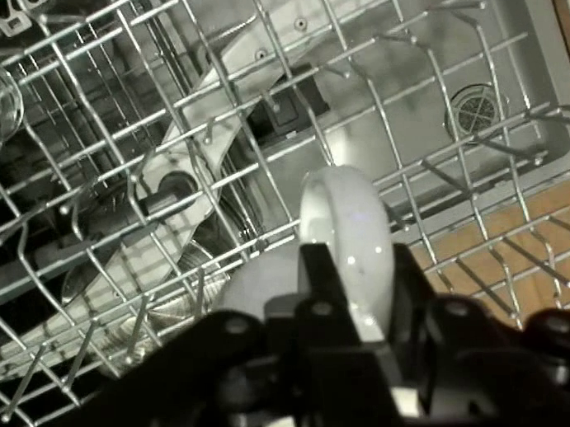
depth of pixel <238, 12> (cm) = 77.1
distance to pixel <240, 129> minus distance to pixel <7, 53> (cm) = 8.0
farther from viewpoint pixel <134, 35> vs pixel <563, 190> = pixel <563, 190>
